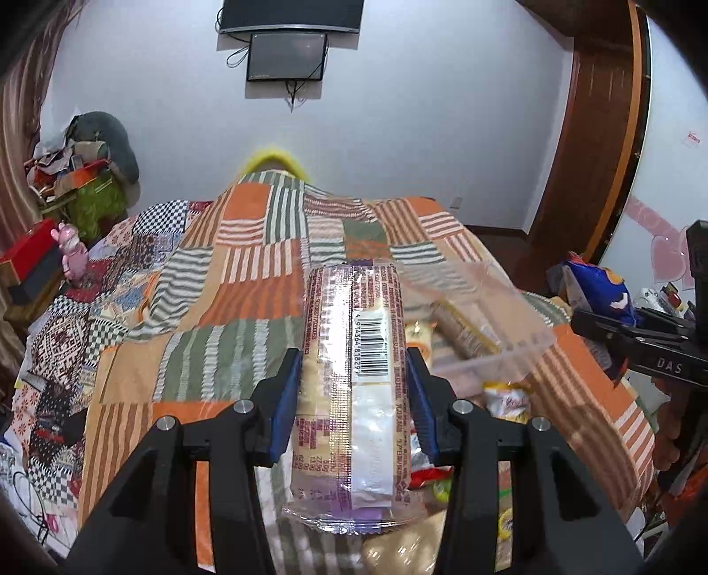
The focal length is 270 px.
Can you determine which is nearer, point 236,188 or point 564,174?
point 236,188

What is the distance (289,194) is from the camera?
0.753 metres

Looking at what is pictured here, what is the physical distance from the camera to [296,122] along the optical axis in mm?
1265

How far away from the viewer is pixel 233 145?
1249 millimetres

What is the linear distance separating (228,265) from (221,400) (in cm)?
35.0

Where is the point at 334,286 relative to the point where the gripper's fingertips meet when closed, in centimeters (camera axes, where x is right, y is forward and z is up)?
(-1.0, 0.3, 3.4)

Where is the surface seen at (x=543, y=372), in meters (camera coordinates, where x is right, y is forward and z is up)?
(0.242, 0.277, -0.111)

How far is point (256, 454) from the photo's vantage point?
61mm

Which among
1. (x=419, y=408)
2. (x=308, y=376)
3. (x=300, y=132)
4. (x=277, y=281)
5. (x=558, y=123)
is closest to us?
(x=419, y=408)

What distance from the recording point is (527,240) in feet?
6.715

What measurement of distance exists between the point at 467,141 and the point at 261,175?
56.27 inches

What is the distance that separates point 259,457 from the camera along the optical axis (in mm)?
61

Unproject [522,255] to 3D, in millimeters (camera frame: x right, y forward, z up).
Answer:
(1341, 1880, 246)

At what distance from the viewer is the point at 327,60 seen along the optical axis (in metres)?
1.066

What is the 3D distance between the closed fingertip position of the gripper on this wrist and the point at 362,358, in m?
0.027

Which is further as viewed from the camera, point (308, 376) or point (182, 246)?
point (182, 246)

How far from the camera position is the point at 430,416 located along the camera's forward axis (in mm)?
73

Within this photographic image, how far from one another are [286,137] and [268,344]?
135.9 centimetres

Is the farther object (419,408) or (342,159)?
(342,159)

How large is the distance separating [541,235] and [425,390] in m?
2.406

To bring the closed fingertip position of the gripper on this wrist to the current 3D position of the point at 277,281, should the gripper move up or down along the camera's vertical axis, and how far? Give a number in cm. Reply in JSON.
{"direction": "up", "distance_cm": 4.4}

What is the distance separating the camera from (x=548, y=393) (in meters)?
0.252

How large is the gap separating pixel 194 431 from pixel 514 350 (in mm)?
258

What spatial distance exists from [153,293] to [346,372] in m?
0.525

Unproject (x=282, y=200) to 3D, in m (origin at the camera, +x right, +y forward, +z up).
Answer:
(-0.204, 0.713, 0.239)

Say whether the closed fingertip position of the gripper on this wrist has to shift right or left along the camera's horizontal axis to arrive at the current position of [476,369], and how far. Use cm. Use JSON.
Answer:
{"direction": "right", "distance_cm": 11.0}

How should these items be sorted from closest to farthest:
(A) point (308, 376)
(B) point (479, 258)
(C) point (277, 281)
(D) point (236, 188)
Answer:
(A) point (308, 376), (C) point (277, 281), (B) point (479, 258), (D) point (236, 188)
